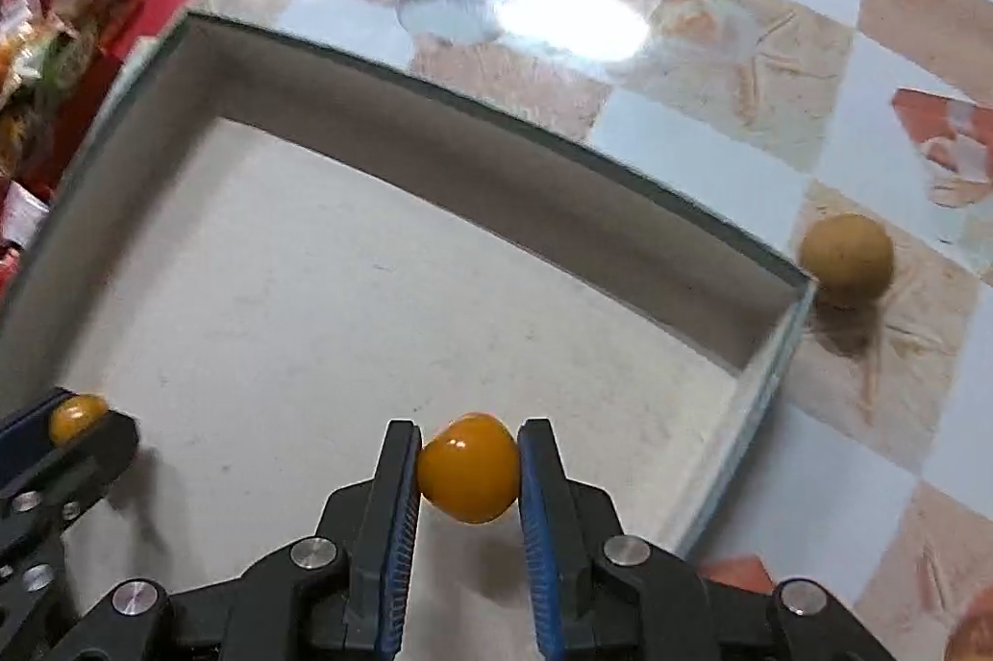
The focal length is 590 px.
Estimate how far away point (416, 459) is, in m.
0.116
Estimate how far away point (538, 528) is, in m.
0.089
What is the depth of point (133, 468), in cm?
16.8
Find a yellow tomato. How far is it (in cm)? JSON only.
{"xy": [471, 466], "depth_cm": 11.3}
